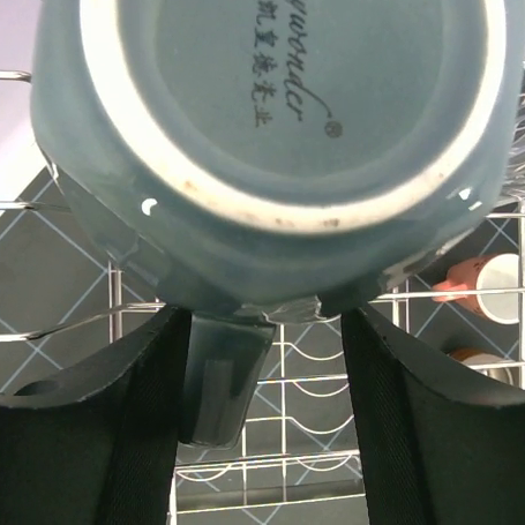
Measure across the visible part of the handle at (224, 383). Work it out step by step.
Physical span: about 1.9 cm
Edges: (184, 378), (254, 387)
Apparent span = sqrt((254 - 184)^2 + (387 - 378)^2) = 71 px
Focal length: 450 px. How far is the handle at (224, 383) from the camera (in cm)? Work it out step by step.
Distance from the camera = focal length * physical span / apparent span = 450 * 1.9 / 71 = 12.0 cm
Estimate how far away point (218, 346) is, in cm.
11.9
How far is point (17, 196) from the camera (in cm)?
47.1
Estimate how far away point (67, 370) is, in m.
0.087
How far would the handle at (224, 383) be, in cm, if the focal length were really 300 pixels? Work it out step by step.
Distance from the camera = focal length * physical span / apparent span = 300 * 1.9 / 71 = 8.0 cm
